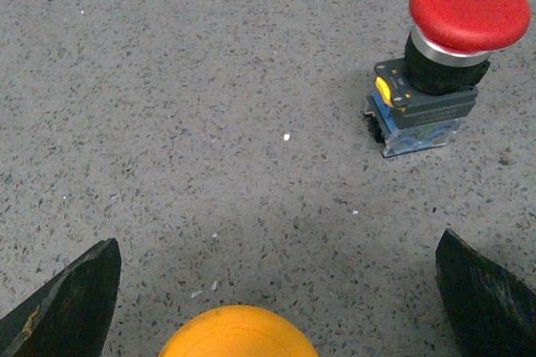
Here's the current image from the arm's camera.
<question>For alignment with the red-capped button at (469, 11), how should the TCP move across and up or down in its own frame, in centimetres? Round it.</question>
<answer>Shift 7 centimetres to the right and 5 centimetres up.</answer>
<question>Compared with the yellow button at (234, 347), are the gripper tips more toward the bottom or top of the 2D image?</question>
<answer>The gripper tips are closer to the top edge than the yellow button at (234, 347).</answer>
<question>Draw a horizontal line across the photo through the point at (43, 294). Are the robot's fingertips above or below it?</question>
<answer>The robot's fingertips appear above the point at (43, 294) in the photo.</answer>
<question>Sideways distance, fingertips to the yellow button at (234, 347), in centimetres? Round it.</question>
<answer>Close to 1 centimetre to the left.</answer>
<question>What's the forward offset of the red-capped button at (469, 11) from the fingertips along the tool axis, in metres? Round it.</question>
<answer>I'd say 0.06 metres.</answer>
